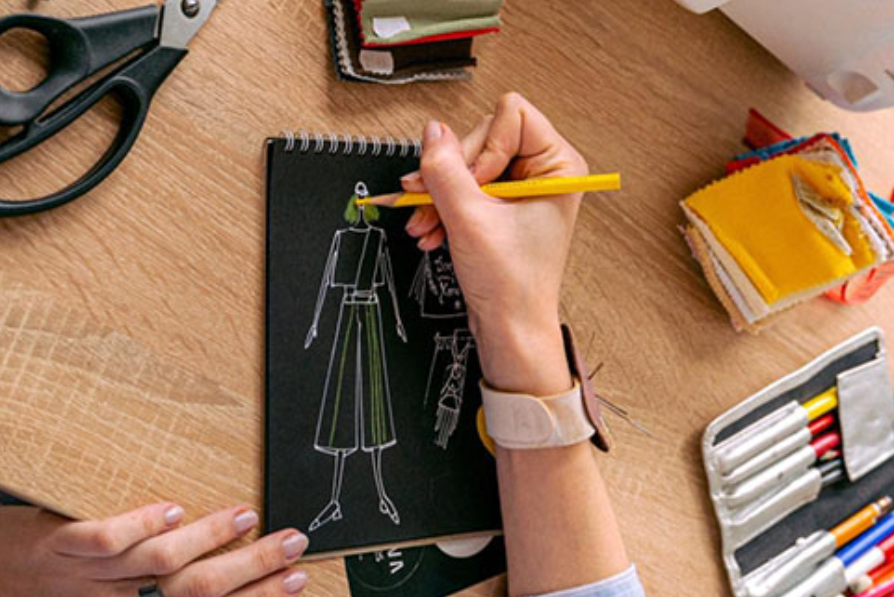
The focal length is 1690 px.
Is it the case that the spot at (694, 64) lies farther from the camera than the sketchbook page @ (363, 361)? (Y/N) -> Y
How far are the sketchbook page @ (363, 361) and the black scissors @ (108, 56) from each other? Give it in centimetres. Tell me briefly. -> The distance separating the sketchbook page @ (363, 361) and the black scissors @ (108, 56) is roughly 19.7 cm.
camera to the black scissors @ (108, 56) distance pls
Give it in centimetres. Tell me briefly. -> The distance between the lens and the black scissors @ (108, 56) is 77.7 cm.
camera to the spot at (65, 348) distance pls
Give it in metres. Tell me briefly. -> From where the picture was taken, the spot at (65, 348) is about 0.779 m away.
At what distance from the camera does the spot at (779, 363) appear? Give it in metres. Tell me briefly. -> The estimated depth of the spot at (779, 363) from the camera is 0.985 m.
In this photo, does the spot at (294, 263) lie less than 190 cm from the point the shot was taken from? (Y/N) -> Y
